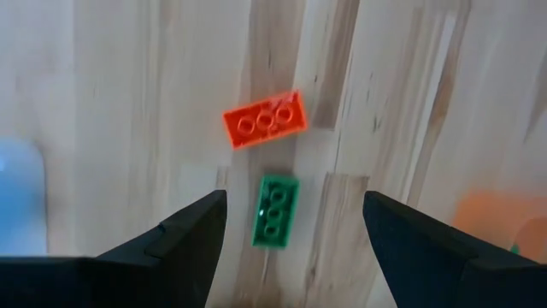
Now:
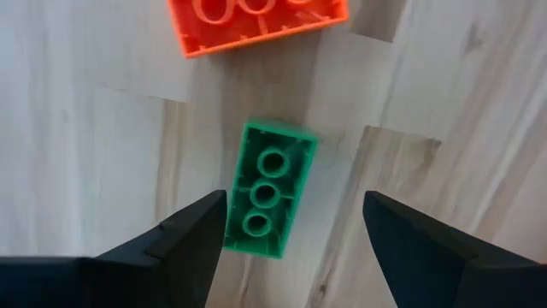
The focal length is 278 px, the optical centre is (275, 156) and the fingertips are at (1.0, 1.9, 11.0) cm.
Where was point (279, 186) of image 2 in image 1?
[282, 209]
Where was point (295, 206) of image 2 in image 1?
[291, 219]
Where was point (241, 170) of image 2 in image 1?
[261, 202]
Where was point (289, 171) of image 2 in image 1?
[286, 200]
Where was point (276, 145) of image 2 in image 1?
[278, 187]
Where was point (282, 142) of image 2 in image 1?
[281, 185]
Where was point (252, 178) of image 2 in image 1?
[267, 206]
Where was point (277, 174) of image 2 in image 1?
[280, 202]
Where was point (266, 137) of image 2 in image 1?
[273, 184]
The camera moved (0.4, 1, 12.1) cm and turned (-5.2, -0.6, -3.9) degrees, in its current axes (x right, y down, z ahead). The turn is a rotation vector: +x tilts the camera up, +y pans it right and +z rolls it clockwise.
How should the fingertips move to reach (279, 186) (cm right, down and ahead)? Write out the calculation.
In image 1: (282, 209)
Lens distortion: small
Without the rotation = (282, 209) rotated by (5.2, 0.6, 3.9) degrees = (282, 184)
Parallax in x = 282 − 279 = 3 px, too small to triangulate
Depth by eye ≈ 12.8 cm
Right of the camera = (x − centre x) × depth / focal length = (279 − 275) × 12.8 / 278 = 0.2 cm
Down from the camera = (y − centre y) × depth / focal length = (186 − 156) × 12.8 / 278 = 1.4 cm
From the fingertips = (right, down, depth) − fingertips = (0.2, 1.4, 12.8) − (1.0, 1.9, 11.0) = (-0.8, -0.5, 1.8) cm
Is that point where the fingertips would close? no
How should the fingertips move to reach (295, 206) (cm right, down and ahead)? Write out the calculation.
In image 1: (291, 219)
Lens distortion: small, but the parallax is too slight for a reliable depth
Depth by eye ≈ 13.1 cm
Right of the camera = (x − centre x) × depth / focal length = (295 − 275) × 13.1 / 278 = 0.9 cm
Down from the camera = (y − centre y) × depth / focal length = (206 − 156) × 13.1 / 278 = 2.4 cm
From the fingertips = (right, down, depth) − fingertips = (0.9, 2.4, 13.1) − (1.0, 1.9, 11.0) = (-0.1, 0.5, 2.1) cm
Is that point where the fingertips would close? no
